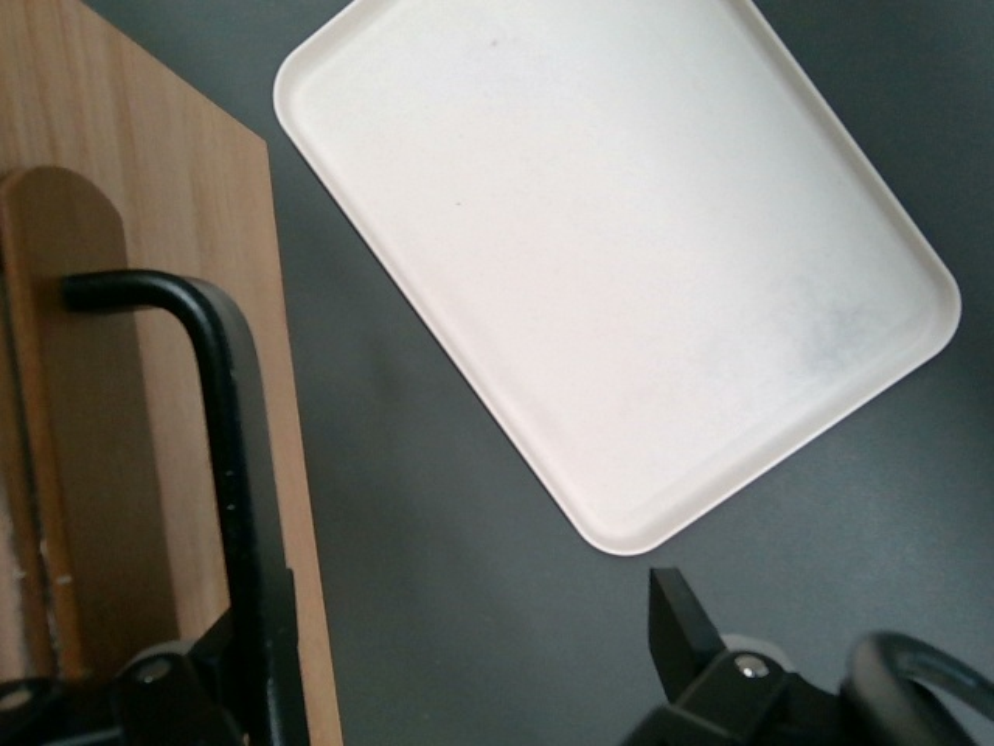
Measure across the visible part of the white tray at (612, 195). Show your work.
Physical span ≈ 27.0 cm
Opposite edges: (434, 332), (798, 66)
Apparent span = √((798 - 434)² + (332 - 66)²) = 451 px
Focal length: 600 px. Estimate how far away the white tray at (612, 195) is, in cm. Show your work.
Depth = focal length · physical span / apparent span = 600 · 27.0 / 451 = 35.9 cm
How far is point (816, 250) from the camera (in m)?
0.36
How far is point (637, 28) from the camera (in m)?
0.36
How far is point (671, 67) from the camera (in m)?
0.36
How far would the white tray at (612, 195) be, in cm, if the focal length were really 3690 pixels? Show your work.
Depth = focal length · physical span / apparent span = 3690 · 27.0 / 451 = 220.9 cm
